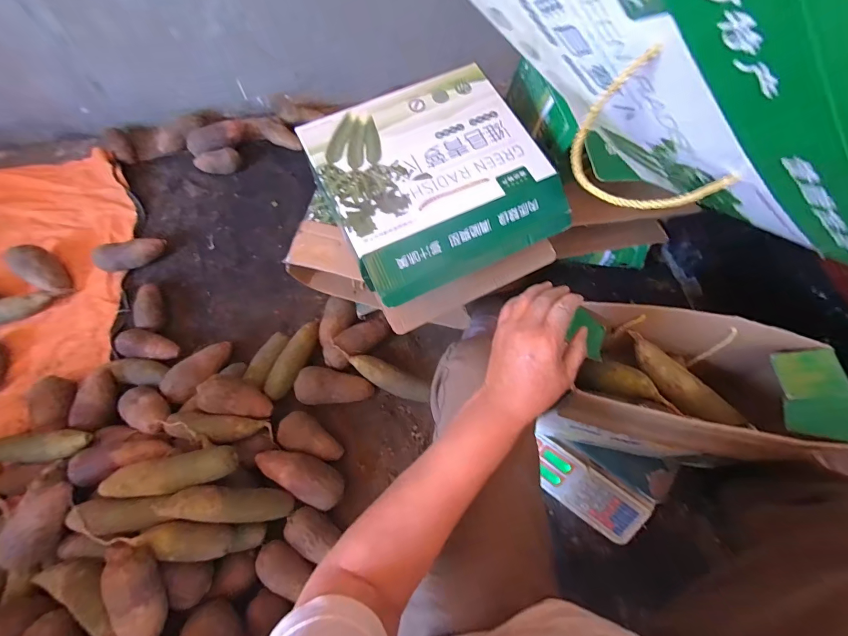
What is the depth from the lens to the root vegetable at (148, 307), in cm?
91.9
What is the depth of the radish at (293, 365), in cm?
83.1
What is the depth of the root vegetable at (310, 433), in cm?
77.3
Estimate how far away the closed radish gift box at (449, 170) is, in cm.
62.8
